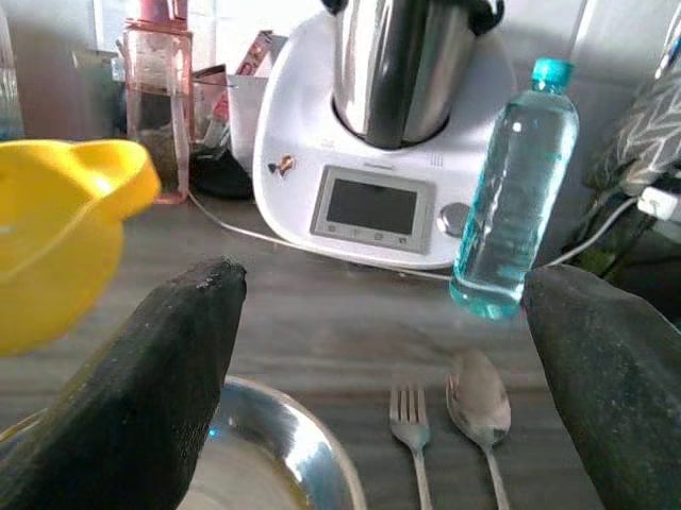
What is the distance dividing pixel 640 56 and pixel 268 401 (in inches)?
31.07

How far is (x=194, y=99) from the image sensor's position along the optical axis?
56.6cm

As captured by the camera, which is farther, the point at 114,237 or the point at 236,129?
the point at 236,129

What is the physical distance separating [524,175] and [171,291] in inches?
13.39

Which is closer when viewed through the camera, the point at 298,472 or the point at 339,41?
the point at 298,472

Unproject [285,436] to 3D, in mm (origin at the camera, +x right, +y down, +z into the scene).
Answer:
(-27, 91, 208)

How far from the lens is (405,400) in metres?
0.278

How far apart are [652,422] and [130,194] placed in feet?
0.619

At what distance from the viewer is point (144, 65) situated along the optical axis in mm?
506

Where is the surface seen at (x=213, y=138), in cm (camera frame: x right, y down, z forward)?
(-18.3, -15.8, 62.1)

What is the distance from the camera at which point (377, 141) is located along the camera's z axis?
477 millimetres

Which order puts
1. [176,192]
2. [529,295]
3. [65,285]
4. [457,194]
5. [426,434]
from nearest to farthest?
1. [529,295]
2. [65,285]
3. [426,434]
4. [457,194]
5. [176,192]

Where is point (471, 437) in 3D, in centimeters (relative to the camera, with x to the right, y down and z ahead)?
(7.8, 11.2, 25.5)

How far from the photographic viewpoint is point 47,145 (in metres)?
0.206

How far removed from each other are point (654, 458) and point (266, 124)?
48.2 centimetres

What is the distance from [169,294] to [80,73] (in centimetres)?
70.4

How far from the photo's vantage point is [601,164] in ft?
2.025

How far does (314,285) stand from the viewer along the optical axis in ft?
1.368

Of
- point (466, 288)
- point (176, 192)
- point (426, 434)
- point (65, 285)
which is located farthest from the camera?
point (176, 192)

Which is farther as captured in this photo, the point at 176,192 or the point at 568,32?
the point at 568,32

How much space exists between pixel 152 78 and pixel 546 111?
1.428 feet

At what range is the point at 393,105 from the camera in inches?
16.42

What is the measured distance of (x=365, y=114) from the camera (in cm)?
48.6
